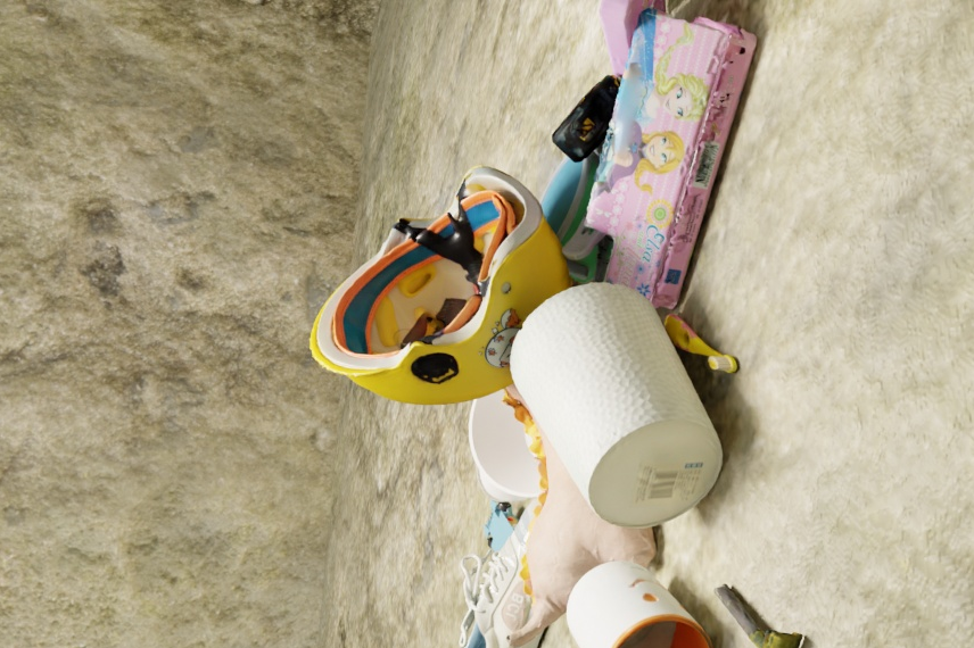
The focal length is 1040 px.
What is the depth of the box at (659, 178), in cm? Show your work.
Edge pixels: (701, 18), (621, 285)
Physical span ~ 22.7 cm
Span in the image = sqrt((701 - 621)**2 + (285 - 18)**2) = 279 px
Depth = focal length * physical span / span in the image = 1040 * 22.7 / 279 = 84.6 cm
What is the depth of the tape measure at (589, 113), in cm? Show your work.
Edge pixels: (619, 77), (559, 149)
Physical span ~ 8.4 cm
Span in the image = sqrt((619 - 559)**2 + (149 - 77)**2) = 94 px
Depth = focal length * physical span / span in the image = 1040 * 8.4 / 94 = 92.9 cm
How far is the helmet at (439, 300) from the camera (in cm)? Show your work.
Edge pixels: (536, 197), (363, 388)
Physical span ~ 23.3 cm
Span in the image = sqrt((536 - 363)**2 + (388 - 197)**2) = 258 px
Depth = focal length * physical span / span in the image = 1040 * 23.3 / 258 = 93.9 cm
